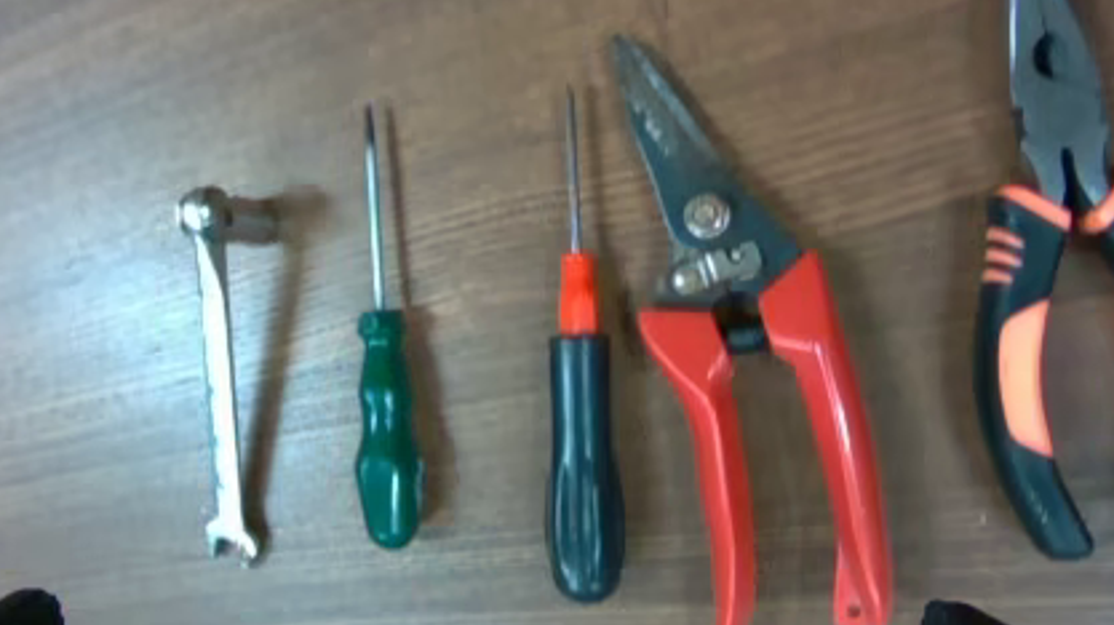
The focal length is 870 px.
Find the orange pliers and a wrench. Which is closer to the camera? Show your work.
Orange pliers: at (744, 295), depth ≈ 23.5 cm
Wrench: at (220, 217), depth ≈ 26.5 cm
Comparison: 23.5 < 26.5
Answer: orange pliers
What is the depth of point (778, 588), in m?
0.240
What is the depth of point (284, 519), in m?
0.292
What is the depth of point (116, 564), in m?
0.316
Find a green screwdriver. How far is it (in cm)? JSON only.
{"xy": [386, 466], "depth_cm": 25.9}
